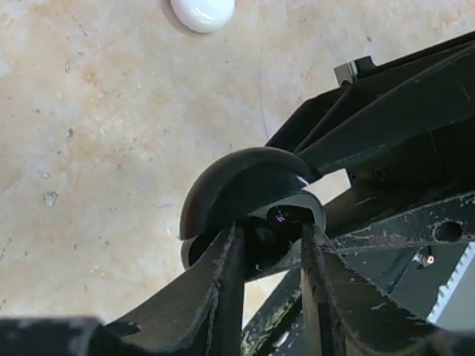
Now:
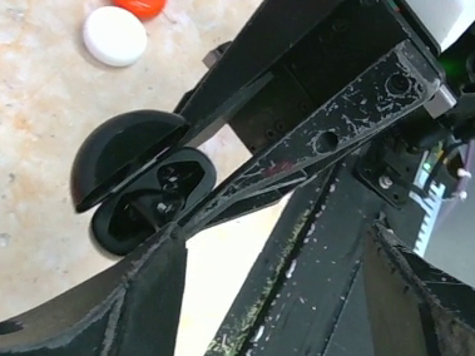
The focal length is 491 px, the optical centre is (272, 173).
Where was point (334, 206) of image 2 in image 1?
hidden
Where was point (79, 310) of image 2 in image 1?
on the gripper
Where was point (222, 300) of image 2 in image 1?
[254, 298]
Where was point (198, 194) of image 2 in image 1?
moved
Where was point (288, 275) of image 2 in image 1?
hidden
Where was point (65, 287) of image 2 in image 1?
[104, 259]
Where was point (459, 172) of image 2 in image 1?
out of view
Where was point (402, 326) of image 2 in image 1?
on the gripper
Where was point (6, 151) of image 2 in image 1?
[70, 103]
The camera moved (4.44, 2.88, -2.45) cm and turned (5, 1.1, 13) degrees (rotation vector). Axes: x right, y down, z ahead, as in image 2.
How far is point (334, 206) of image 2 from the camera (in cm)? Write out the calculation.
Match in image 1: hidden, so can't triangulate
Estimated depth ≈ 47.1 cm
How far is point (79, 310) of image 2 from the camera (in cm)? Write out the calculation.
Match in image 1: it moves with the camera, so can't triangulate
Estimated depth ≈ 8.4 cm
